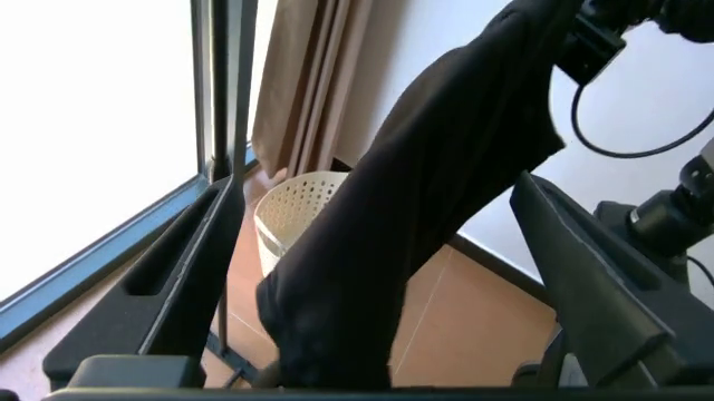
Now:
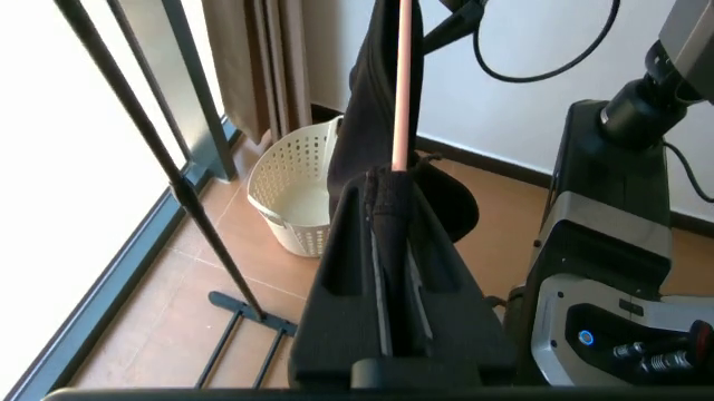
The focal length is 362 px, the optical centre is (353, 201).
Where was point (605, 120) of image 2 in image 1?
[635, 221]
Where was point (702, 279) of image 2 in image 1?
out of view
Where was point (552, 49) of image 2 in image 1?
[570, 164]
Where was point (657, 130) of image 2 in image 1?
[686, 241]
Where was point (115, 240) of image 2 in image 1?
[98, 226]
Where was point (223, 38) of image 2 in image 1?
[277, 70]
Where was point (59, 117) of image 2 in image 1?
[102, 90]
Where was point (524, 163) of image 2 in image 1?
[521, 266]
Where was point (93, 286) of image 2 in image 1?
[55, 267]
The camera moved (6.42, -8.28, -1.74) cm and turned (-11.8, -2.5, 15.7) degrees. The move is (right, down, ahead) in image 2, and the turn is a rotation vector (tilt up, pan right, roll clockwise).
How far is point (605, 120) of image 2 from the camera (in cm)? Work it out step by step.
In image 1: (635, 221)
Lens distortion: small
Corrected for the turn = (635, 221) rotated by (11.8, 2.5, -15.7) degrees = (655, 61)
Disparity in y = 61 − 120 = -59 px
Pixels from centre = 61 − 201 = -140 px
Depth = (focal length × move down − pixels from centre × move ahead) / disparity = (362 × (-8.28) − (-140) × (-1.74)) / (-59) = (-2997.36 − 243.6) / (-59) = -3240.96 / (-59) = 54.9 cm
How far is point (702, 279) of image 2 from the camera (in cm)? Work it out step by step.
In image 1: out of view, so can't triangulate
Estimated depth ≈ 138.6 cm
